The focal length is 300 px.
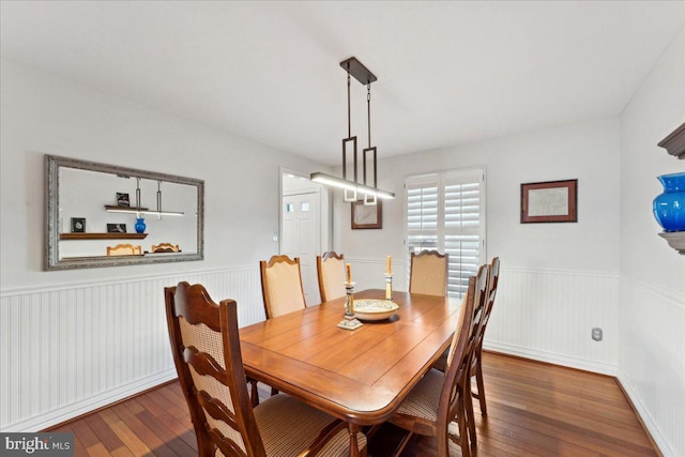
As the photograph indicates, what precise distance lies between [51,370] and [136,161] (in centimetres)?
162

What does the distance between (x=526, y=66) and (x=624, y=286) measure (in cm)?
206

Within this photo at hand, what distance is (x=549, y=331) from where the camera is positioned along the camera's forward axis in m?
3.02

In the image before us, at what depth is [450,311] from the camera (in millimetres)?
2123

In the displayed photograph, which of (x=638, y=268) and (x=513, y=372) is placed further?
(x=513, y=372)

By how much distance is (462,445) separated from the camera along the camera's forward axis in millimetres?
1462

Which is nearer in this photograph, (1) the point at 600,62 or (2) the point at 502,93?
(1) the point at 600,62

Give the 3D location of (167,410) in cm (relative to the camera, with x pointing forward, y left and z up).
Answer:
(224, 131, -136)

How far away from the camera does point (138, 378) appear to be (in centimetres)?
248

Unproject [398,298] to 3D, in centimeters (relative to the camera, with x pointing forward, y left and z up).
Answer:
(260, -49, -60)

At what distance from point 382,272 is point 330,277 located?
60.9 inches

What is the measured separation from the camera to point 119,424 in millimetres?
2070

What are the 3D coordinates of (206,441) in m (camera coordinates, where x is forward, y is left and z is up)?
(1.21, 0.55, -0.86)

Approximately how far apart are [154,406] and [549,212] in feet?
12.8

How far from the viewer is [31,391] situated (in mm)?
1958

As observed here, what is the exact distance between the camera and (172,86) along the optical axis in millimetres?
2219

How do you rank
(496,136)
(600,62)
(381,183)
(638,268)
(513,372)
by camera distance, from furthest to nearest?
1. (381,183)
2. (496,136)
3. (513,372)
4. (638,268)
5. (600,62)

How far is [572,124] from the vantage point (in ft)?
9.61

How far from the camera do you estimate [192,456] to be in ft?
5.78

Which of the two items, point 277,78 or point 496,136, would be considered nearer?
point 277,78

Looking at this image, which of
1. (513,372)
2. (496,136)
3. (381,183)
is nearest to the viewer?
(513,372)

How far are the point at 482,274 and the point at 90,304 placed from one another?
2676 millimetres

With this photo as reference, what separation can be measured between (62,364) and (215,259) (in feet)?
4.40
